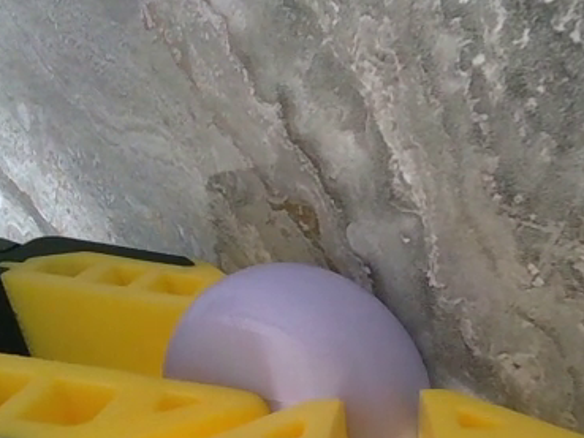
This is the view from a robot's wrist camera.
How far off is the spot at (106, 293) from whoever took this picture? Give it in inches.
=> 4.9 inches
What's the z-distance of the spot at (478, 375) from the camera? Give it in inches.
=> 3.8 inches
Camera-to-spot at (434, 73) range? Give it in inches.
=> 3.4 inches
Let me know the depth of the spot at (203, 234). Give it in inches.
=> 6.0 inches
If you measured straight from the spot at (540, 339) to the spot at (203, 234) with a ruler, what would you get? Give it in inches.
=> 3.5 inches
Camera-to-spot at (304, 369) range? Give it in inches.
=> 3.7 inches
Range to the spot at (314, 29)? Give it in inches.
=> 4.1 inches
